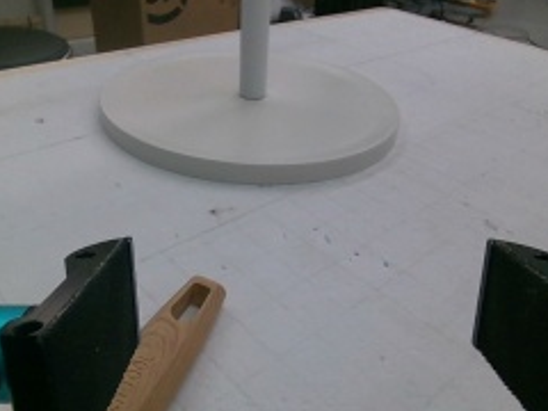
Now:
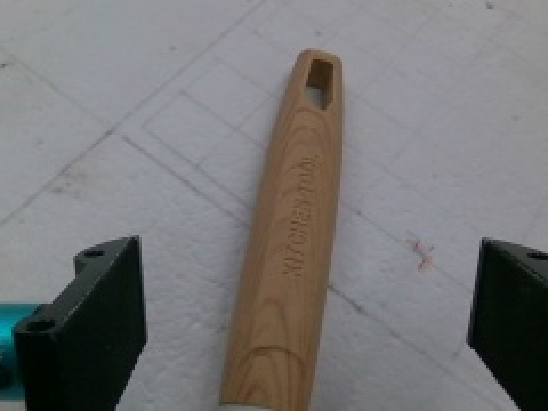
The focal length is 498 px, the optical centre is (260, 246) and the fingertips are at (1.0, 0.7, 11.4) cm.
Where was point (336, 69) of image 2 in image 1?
[213, 293]
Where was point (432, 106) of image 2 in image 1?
[304, 337]
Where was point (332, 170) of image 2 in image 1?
[164, 373]
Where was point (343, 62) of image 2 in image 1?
[227, 290]
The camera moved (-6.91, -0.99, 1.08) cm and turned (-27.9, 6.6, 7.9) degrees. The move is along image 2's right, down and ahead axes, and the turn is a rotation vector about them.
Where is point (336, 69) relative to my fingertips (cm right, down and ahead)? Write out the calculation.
Match in image 1: (213, 293)
Lens distortion: small
Without the rotation = (213, 293) rotated by (27.9, -6.6, -7.9) degrees = (137, 50)
Shift in x = 137 - 336 = -199 px
Pixels from centre = 137 - 260 = -123 px
Depth = (focal length * move right - pixels from centre * move ahead) / shift = (498 * (-6.91) - (-123) * 1.08) / (-199) = (-3441.18 - (-132.84)) / (-199) = -3308.34 / (-199) = 16.6 cm
Right of the camera = (x - centre x) * depth / focal length = (336 - 260) * 16.6 / 498 = 2.5 cm
Down from the camera = (y - centre y) * depth / focal length = (69 - 246) * 16.6 / 498 = -5.9 cm
Offset = (right, down, depth) - fingertips = (2.5, -5.9, 16.6) - (1.0, 0.7, 11.4) = (1.5, -6.6, 5.2) cm
Between the fingers? no
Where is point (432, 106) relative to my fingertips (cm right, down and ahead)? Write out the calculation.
Match in image 1: (304, 337)
Lens distortion: small
Without the rotation = (304, 337) rotated by (27.9, -6.6, -7.9) degrees = (241, 86)
Shift in x = 241 - 432 = -191 px
Pixels from centre = 241 - 260 = -19 px
Depth = (focal length * move right - pixels from centre * move ahead) / shift = (498 * (-6.91) - (-19) * 1.08) / (-191) = (-3441.18 - (-20.52)) / (-191) = -3420.66 / (-191) = 17.9 cm
Right of the camera = (x - centre x) * depth / focal length = (432 - 260) * 17.9 / 498 = 6.2 cm
Down from the camera = (y - centre y) * depth / focal length = (106 - 246) * 17.9 / 498 = -5.0 cm
Offset = (right, down, depth) - fingertips = (6.2, -5.0, 17.9) - (1.0, 0.7, 11.4) = (5.2, -5.7, 6.5) cm
Between the fingers? no
